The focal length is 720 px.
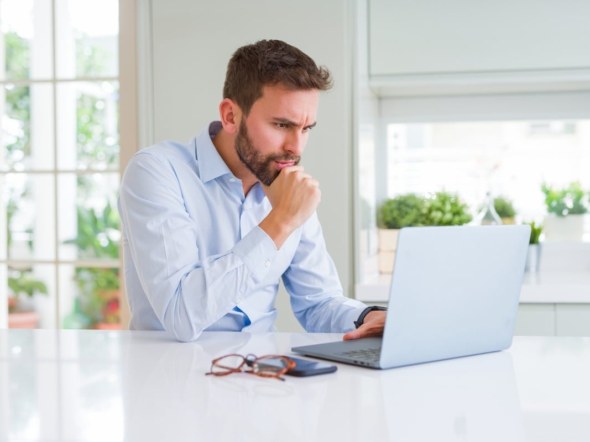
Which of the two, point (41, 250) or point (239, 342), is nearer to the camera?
point (239, 342)

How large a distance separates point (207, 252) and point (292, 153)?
0.32m

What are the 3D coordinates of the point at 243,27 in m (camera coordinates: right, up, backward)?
(-0.20, 0.75, -2.83)

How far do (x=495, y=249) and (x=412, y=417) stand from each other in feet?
1.45

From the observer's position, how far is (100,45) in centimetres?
776

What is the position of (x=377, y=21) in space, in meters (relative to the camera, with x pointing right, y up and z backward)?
(0.33, 0.80, -2.88)

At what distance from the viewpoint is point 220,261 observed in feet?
4.85

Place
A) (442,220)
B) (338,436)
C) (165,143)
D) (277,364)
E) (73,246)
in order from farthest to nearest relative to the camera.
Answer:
1. (73,246)
2. (442,220)
3. (165,143)
4. (277,364)
5. (338,436)

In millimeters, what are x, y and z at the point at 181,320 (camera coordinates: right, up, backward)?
(-223, -196, -1430)

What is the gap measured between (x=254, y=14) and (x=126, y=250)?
136 centimetres

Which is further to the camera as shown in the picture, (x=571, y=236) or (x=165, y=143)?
(x=571, y=236)

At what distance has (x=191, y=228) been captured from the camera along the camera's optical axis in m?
1.59

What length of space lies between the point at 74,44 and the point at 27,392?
23.5 ft

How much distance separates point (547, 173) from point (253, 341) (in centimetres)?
236

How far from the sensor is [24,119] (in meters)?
7.57

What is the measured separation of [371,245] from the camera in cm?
303

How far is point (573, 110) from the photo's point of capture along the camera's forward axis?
3.28 m

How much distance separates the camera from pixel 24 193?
7.09 meters

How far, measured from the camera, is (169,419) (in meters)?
0.87

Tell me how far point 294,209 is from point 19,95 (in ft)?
22.0

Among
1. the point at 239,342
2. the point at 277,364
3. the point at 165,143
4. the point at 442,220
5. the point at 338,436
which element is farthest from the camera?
the point at 442,220

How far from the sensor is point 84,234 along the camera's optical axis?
6.79 meters
